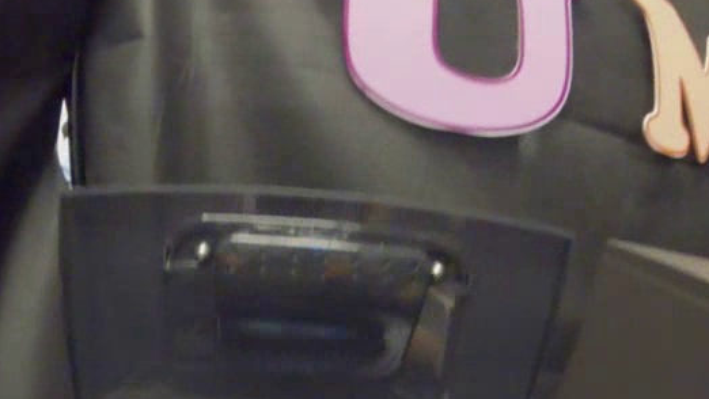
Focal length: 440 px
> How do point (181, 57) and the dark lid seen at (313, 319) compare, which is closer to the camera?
The dark lid seen at (313, 319), it seems.
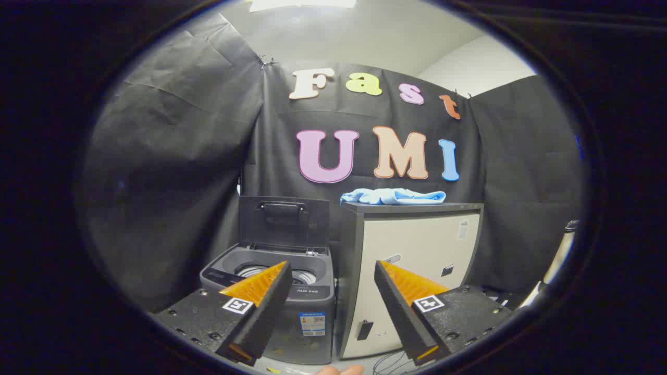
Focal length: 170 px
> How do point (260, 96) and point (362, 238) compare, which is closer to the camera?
Point (362, 238), it seems.
